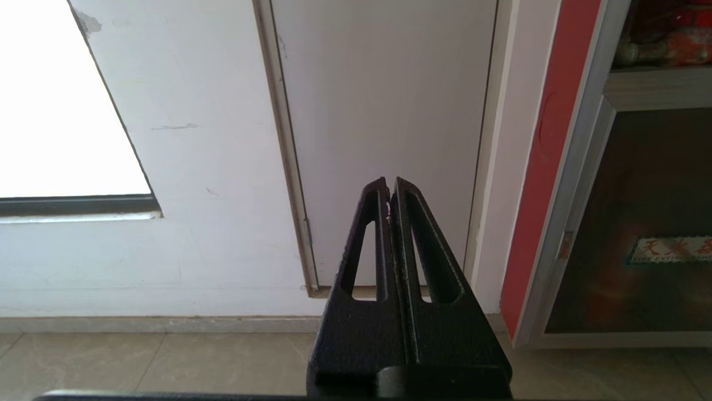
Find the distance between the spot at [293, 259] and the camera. Its depth is about 124.5 centimeters.
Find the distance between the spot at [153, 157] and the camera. Its depth is about 105.4 centimeters.
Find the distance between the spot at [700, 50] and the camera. Its depth is about 69.6 centimeters.
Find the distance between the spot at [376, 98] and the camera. Its depth is about 95.6 centimeters.
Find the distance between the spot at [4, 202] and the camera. Its depth is about 127.6 centimeters.
